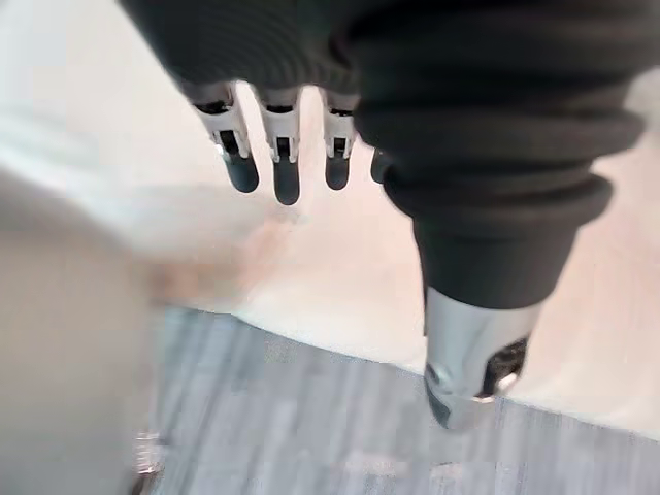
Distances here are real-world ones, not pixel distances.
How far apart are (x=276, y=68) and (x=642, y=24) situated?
0.058 meters

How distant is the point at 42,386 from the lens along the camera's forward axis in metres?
0.165

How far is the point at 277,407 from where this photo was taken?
0.569 m

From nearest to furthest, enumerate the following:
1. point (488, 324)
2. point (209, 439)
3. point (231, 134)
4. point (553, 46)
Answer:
point (553, 46) < point (488, 324) < point (231, 134) < point (209, 439)

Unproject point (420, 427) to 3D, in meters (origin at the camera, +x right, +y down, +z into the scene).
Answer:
(0.192, 0.398, 0.719)

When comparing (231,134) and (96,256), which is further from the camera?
(96,256)

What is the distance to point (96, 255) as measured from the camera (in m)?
0.174

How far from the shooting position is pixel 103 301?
0.182 meters

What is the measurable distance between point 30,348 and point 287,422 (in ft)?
1.617

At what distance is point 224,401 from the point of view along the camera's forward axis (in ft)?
1.735

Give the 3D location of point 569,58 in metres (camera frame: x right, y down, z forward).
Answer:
(0.030, -0.026, 0.040)

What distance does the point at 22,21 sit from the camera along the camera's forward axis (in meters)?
0.136

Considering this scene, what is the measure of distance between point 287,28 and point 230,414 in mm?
594

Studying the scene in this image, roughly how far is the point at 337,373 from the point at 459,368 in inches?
23.73

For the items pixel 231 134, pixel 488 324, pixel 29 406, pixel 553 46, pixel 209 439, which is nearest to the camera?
pixel 553 46

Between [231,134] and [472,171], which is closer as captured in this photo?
[472,171]

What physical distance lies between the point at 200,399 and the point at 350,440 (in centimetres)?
30.9

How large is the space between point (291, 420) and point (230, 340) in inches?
7.46

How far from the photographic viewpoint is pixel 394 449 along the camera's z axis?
68.0 centimetres

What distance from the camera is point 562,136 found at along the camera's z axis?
4.6 centimetres

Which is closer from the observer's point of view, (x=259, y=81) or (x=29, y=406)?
(x=259, y=81)

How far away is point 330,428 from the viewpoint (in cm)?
61.2

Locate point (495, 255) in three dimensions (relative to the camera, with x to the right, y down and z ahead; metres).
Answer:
(0.027, 0.000, 0.054)
